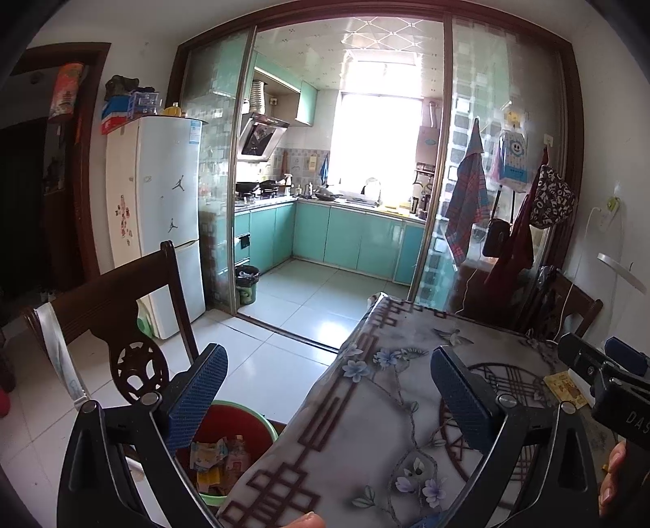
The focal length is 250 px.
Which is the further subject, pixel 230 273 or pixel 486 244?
pixel 230 273

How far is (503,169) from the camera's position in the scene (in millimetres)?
832

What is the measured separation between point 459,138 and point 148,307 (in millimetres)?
2056

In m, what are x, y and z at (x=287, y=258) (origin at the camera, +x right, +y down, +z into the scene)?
(-0.477, -0.188, 3.063)

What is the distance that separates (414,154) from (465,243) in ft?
6.76

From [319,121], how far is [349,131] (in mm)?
450

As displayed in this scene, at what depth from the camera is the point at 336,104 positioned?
277.3 cm

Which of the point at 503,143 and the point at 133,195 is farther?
the point at 133,195

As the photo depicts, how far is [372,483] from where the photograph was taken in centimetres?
27.0

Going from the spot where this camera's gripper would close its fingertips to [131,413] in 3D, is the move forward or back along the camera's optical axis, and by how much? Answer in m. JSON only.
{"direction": "back", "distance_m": 0.077}

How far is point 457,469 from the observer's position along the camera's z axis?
276 millimetres

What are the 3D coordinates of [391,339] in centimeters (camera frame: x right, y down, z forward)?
(16.9, 16.8, 61.6)

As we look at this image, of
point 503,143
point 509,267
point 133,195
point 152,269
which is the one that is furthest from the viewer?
point 133,195

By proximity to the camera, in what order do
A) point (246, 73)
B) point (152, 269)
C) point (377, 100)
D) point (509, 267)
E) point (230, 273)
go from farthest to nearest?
point (377, 100)
point (230, 273)
point (246, 73)
point (509, 267)
point (152, 269)

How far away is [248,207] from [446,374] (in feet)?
7.24

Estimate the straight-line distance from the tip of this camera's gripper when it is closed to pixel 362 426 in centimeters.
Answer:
33.9

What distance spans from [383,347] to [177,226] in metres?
1.43

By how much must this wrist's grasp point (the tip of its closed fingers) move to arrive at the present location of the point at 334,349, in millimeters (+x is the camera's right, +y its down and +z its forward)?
(61, 483, 1541)

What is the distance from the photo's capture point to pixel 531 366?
1.674 ft

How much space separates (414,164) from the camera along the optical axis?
2.67 m

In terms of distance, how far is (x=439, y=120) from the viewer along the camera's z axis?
2.37 meters

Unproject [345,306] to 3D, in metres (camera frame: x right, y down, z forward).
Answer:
(0.176, 0.291, 2.220)

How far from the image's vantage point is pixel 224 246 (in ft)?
5.66

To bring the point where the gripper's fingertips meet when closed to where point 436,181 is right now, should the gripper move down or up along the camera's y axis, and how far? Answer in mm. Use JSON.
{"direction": "up", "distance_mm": 483}

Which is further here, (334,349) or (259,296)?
(259,296)

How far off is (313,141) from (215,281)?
2323 millimetres

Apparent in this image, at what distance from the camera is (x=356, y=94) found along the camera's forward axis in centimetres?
265.7
